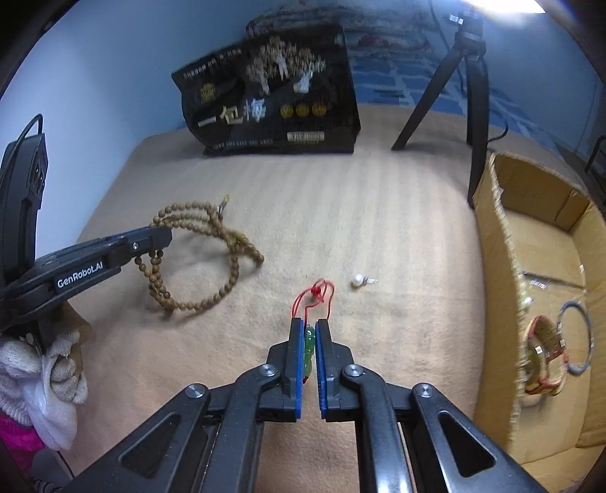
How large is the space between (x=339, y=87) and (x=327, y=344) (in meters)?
0.248

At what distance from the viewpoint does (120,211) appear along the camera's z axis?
12.12 inches

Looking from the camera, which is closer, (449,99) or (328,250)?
(328,250)

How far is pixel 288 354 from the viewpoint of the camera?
0.294 ft

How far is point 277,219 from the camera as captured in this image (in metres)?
0.221

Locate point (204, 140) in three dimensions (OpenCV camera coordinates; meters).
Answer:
(-0.154, -0.188, 0.298)

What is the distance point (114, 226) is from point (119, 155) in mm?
258

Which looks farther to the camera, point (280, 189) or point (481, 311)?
point (280, 189)

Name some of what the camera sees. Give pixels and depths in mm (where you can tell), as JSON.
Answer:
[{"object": "translucent green pendant", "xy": [309, 353]}, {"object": "black tripod", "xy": [478, 94]}, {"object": "open corrugated cardboard box", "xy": [496, 266], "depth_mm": 121}]

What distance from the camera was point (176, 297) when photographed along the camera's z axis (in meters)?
0.197

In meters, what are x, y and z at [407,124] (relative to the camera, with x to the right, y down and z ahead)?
(0.122, -0.165, 0.221)

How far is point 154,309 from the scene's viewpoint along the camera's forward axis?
0.640ft

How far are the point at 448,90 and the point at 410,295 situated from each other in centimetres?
59.1

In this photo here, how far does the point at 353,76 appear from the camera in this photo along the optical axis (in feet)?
1.549

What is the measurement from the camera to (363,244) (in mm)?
189

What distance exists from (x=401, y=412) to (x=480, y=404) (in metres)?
0.099

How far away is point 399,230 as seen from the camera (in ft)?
0.621

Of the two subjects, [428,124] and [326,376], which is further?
[428,124]
